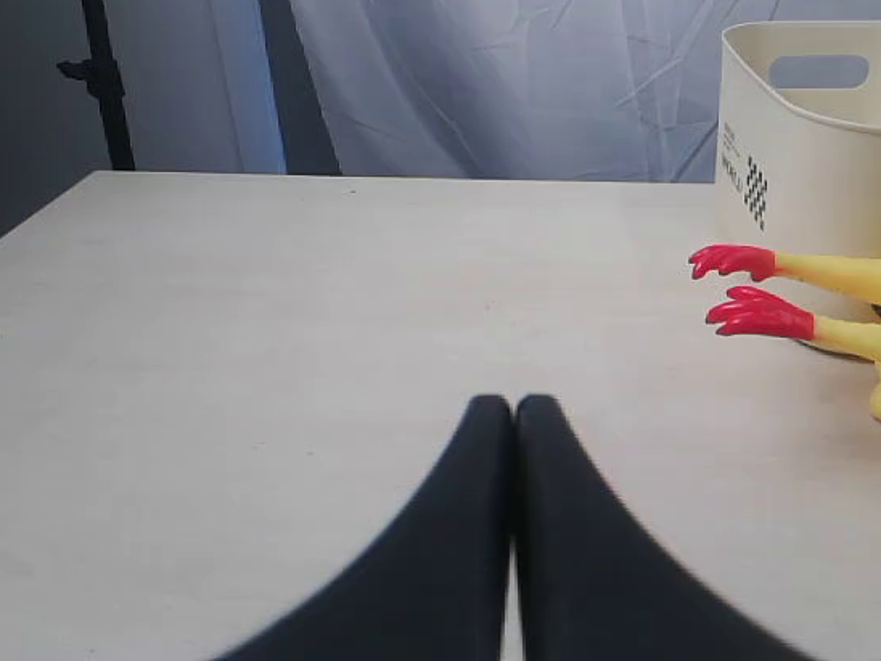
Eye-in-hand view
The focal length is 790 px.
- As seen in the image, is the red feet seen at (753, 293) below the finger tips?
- No.
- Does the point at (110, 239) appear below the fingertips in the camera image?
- No.
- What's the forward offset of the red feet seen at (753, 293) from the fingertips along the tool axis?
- Approx. 22.9 centimetres.
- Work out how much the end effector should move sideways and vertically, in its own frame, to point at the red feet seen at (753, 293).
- Shift 11.0 centimetres right and 7.8 centimetres down.
